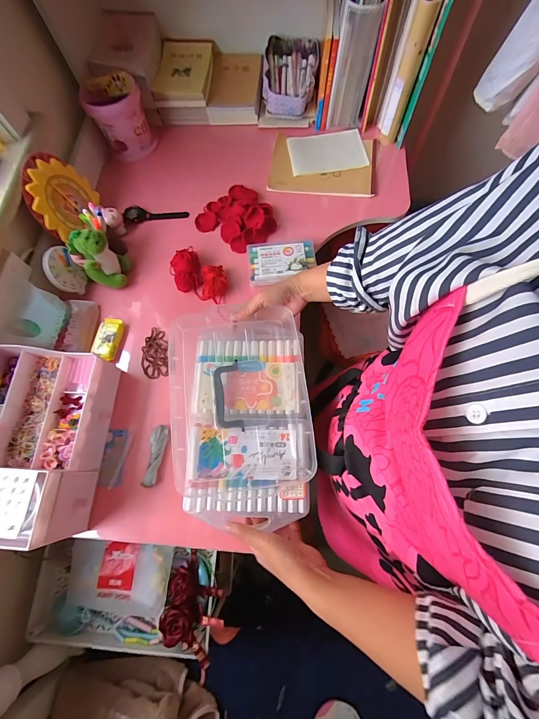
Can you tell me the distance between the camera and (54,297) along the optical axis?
60.2 cm

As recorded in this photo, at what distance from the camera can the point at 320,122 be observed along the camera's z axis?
78.2 centimetres

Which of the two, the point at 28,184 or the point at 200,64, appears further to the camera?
the point at 200,64

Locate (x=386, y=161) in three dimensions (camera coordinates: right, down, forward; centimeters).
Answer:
(31.1, -52.9, 81.8)

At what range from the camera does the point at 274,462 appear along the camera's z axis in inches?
18.03

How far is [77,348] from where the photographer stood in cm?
60.8

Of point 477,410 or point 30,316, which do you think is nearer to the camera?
point 477,410

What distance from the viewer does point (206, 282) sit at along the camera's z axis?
2.086 ft

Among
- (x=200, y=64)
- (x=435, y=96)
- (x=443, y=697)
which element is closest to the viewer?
(x=443, y=697)

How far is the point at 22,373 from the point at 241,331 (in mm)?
380

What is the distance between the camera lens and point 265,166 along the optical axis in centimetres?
89.8

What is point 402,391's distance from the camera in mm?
238

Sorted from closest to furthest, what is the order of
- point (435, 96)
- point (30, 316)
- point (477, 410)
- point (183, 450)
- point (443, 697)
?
1. point (477, 410)
2. point (443, 697)
3. point (183, 450)
4. point (30, 316)
5. point (435, 96)

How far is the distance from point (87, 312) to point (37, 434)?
0.851 feet

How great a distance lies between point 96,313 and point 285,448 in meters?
0.496

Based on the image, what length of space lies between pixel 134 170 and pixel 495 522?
3.473ft

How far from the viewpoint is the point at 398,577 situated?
1.439ft

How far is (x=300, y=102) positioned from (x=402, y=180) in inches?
13.38

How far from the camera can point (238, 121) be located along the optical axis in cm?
83.1

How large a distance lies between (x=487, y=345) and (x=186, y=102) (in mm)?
981

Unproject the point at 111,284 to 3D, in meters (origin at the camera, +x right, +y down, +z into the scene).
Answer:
(-0.340, -0.162, 0.659)

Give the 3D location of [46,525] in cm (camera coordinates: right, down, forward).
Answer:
(-31.1, 23.2, 42.7)

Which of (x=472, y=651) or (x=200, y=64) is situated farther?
(x=200, y=64)
